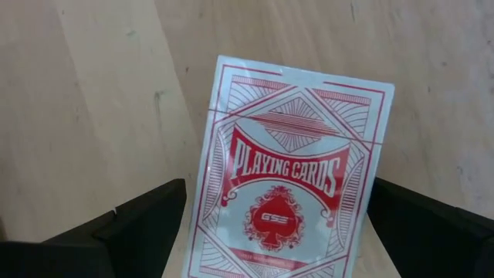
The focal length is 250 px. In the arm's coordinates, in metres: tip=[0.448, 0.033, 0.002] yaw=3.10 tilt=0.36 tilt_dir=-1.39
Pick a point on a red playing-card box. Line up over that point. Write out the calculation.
Red playing-card box: pixel (297, 120)
Spot straight below the gripper: (272, 185)
Error right in the image ≈ 0.009 m
Error up in the image ≈ 0.027 m
Image right, in the arm's axes = (cos(yaw), sin(yaw)) = (cos(3.10), sin(3.10)) = (-0.999, 0.042)
Image up, in the arm's axes = (-sin(yaw), cos(yaw)) = (-0.042, -0.999)
Move = error right · image right + error up · image up = 0.009 · (-0.999, 0.042) + 0.027 · (-0.042, -0.999) = (-0.010, -0.027) m
Goal = tip + move = (0.448, 0.033) + (-0.010, -0.027) = (0.438, 0.006) m
Distance to move = √((-0.010)² + (-0.027)²) = 0.029 m
Lined up before moving (within 0.02 m)? 0.029 ≥ 0.02, so no
